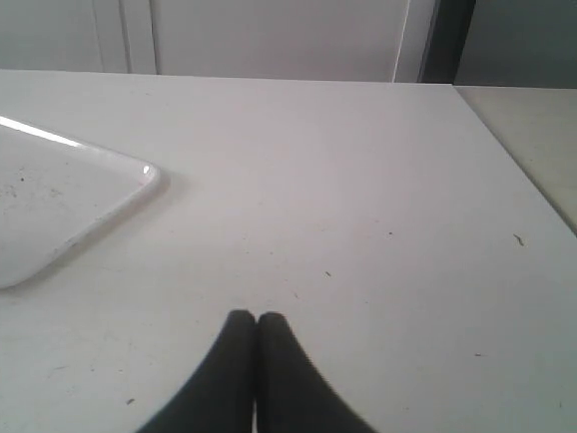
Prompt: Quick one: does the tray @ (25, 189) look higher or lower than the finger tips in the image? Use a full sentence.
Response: The tray @ (25, 189) is higher in the image.

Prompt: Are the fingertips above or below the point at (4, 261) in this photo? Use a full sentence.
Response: In the photo, the fingertips are below the point at (4, 261).

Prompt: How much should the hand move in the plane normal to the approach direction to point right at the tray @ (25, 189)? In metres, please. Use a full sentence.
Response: The in-plane displacement from the gripper axis to the tray @ (25, 189) amounts to 0.204m to the left and 0.059m down.

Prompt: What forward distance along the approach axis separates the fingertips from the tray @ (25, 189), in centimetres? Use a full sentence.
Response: The approach-axis offset between the TCP and the tray @ (25, 189) is 33.0cm.

